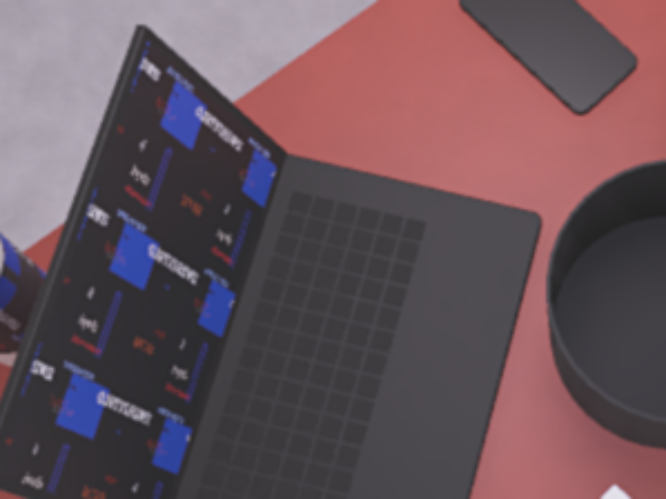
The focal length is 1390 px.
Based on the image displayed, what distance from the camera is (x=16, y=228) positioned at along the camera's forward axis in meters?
2.02

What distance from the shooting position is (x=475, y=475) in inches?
41.59

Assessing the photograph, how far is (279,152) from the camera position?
1.15 meters

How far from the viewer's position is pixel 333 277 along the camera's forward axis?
1120mm

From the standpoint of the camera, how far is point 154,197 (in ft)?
3.37

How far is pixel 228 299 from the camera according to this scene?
1112 millimetres

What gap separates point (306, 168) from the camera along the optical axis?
1154mm

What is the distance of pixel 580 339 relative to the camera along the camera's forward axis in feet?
3.56

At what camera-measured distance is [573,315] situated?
3.579 ft
